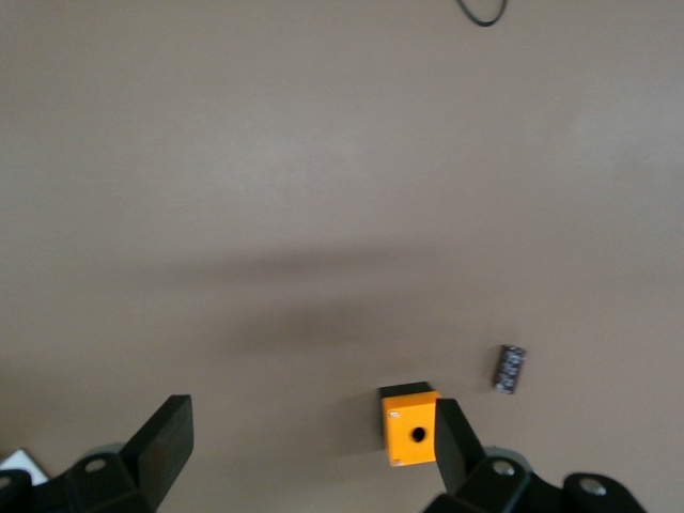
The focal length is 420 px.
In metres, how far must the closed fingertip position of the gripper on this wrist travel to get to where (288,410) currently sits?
0.419

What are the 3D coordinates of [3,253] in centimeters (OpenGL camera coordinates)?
(-39.9, 0.5, -47.9)

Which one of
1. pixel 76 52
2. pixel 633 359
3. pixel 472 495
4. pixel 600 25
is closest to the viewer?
pixel 472 495

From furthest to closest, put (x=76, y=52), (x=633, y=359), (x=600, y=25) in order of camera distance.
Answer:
(x=633, y=359)
(x=600, y=25)
(x=76, y=52)

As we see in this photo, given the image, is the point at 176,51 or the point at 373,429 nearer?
the point at 176,51

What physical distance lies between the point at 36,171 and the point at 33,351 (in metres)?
0.216

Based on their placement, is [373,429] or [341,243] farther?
[373,429]

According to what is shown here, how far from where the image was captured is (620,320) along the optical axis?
23.49 inches

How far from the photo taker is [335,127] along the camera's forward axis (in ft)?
1.663

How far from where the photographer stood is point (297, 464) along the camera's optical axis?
1.853 feet

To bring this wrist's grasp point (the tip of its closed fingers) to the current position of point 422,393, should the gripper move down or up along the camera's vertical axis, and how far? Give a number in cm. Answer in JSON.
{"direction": "down", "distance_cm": 11.8}

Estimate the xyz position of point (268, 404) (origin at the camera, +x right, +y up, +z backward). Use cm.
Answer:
(-10.1, -19.4, -54.7)

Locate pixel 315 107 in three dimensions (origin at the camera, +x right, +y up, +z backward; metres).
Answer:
(-0.035, 0.183, -0.501)

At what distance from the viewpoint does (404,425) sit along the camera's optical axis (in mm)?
510

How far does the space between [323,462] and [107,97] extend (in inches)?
21.06

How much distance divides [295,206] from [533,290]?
34.6cm

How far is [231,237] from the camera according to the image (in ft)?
1.673

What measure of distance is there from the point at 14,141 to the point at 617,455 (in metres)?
0.920

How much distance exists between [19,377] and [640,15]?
0.911 m

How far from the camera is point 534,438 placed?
0.607 metres

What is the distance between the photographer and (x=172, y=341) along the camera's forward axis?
0.519 meters

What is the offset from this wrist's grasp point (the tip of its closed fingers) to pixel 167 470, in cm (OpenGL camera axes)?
(-4.5, -0.7, 3.4)

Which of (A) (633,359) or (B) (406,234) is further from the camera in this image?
(A) (633,359)

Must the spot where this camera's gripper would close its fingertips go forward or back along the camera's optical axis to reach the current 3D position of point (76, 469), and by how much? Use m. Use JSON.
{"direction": "back", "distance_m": 0.059}

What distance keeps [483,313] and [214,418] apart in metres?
0.387

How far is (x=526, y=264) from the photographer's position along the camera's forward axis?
56.5 centimetres

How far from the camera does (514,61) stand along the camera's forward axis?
523mm
